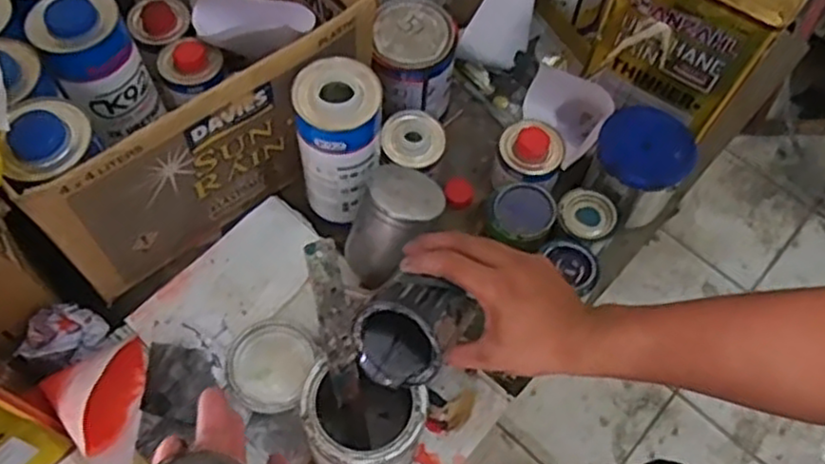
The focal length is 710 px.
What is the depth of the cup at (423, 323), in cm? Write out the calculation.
Edges: (442, 279), (372, 381)
Actual size ≈ 9.5 cm
Size in pixels = √((442 - 372)² + (381 - 279)²) = 124 px
Distance = focal length × actual size / size in pixels = 710 × 9.5 / 124 = 54.4 cm
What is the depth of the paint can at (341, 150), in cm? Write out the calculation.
Edges: (336, 56), (336, 224)
Actual size ≈ 17.3 cm
Size in pixels = 224 - 56 = 168 px
Distance = focal length × actual size / size in pixels = 710 × 17.3 / 168 = 73.1 cm
